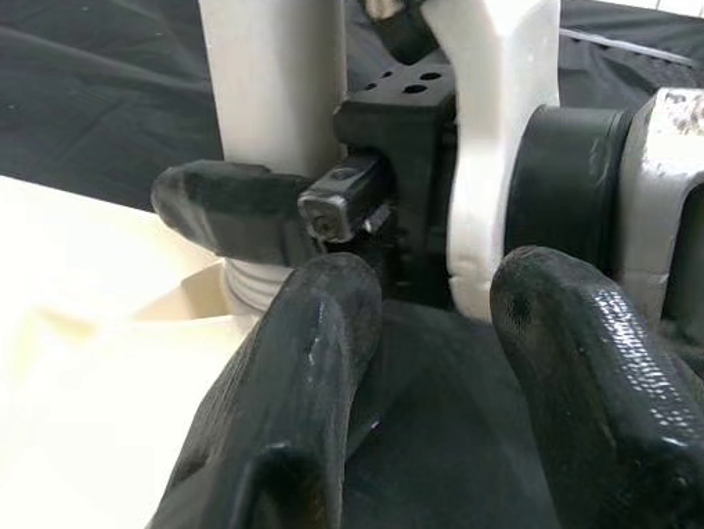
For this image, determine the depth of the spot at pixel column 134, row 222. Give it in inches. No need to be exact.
Looks like 9in.
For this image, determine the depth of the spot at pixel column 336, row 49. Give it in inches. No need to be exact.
Looks like 6in.
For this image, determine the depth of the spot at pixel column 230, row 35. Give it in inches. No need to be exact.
Looks like 5in.
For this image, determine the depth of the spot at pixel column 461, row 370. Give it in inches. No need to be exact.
Looks like 8in.
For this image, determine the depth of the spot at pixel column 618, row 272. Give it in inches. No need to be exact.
Looks like 4in.
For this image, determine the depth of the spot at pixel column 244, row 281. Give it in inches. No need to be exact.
Looks like 7in.
